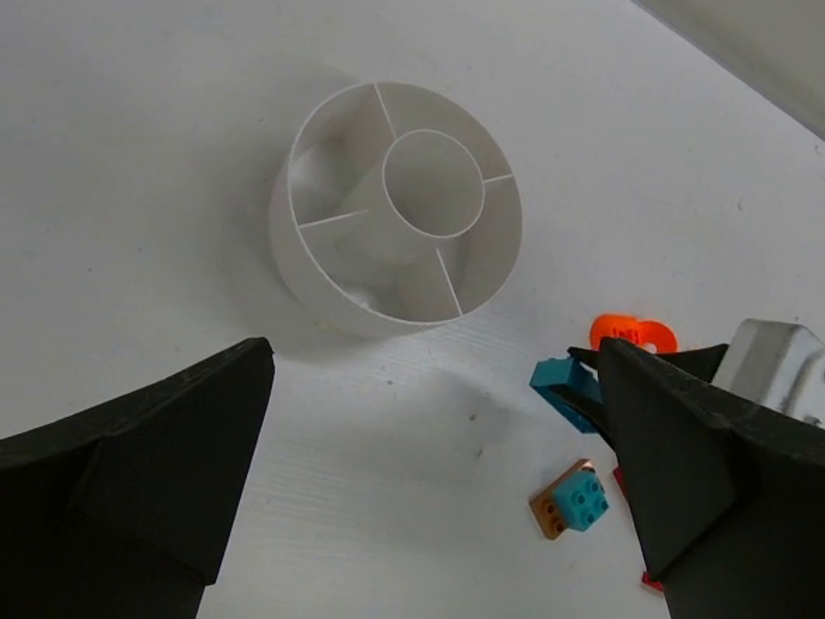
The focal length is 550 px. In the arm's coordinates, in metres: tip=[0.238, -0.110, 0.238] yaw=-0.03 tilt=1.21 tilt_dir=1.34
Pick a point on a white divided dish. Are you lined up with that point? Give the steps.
White divided dish: at (394, 218)
Going straight down, the gripper lands at: (271, 404)
Error right in the picture ≈ 0.034 m
Error up in the picture ≈ 0.090 m
Picture right, in the arm's axes = (cos(yaw), sin(yaw)) = (cos(-0.03), sin(-0.03)) = (1.000, -0.030)
Picture up, in the arm's axes = (-sin(yaw), cos(yaw)) = (0.030, 1.000)
Move = error right * picture right + error up * picture up = 0.034 * (1.000, -0.030) + 0.090 * (0.030, 1.000) = (0.037, 0.089) m
New position = tip + move = (0.238, -0.110) + (0.037, 0.089) = (0.275, -0.021) m
Distance to move = sqrt(0.037^2 + 0.089^2) = 0.096 m
Lined up (within 0.02 m)? 0.096 >= 0.02, so no
